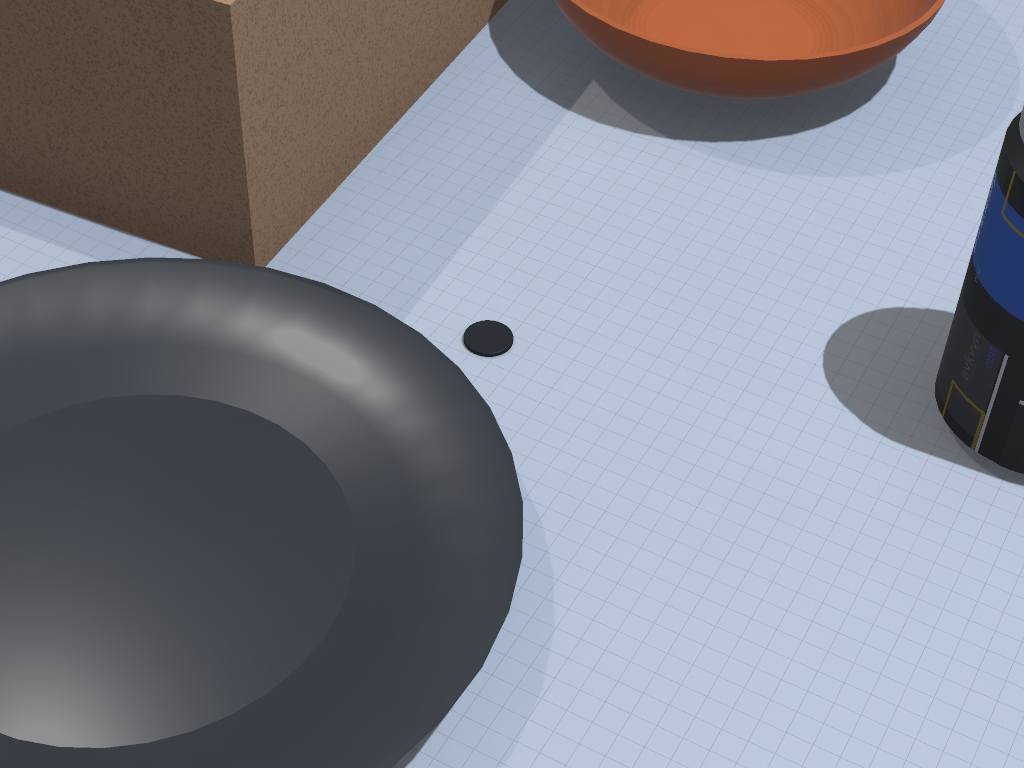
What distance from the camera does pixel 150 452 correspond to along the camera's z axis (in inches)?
22.77

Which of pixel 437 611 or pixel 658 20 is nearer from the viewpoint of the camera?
pixel 437 611

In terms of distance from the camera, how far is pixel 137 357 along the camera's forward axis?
606 mm

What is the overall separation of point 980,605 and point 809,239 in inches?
7.44

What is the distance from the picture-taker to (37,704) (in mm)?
503

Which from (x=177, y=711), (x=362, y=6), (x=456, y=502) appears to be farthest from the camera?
(x=362, y=6)

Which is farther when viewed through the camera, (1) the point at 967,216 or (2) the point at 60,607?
(1) the point at 967,216

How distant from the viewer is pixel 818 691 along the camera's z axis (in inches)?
20.47

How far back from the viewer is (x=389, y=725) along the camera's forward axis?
48.4 cm

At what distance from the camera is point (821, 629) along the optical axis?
53.7 centimetres

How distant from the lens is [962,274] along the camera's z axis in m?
0.667

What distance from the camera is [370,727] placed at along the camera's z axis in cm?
48.5

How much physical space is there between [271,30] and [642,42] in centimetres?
16.8

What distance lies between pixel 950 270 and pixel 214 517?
307mm

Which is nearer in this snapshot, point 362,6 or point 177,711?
point 177,711

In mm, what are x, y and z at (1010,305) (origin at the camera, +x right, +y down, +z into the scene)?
(161, -25, 545)

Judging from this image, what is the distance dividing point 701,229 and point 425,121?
134 mm

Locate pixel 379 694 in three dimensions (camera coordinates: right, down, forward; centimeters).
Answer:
(-3.9, 9.1, 49.7)

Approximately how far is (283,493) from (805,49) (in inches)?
13.83

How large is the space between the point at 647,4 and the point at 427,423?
30.7cm

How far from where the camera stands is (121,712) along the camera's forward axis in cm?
50.2

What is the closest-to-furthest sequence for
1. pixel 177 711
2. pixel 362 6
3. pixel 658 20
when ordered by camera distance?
pixel 177 711, pixel 362 6, pixel 658 20

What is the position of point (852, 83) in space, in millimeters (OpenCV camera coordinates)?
(154, -136, 762)
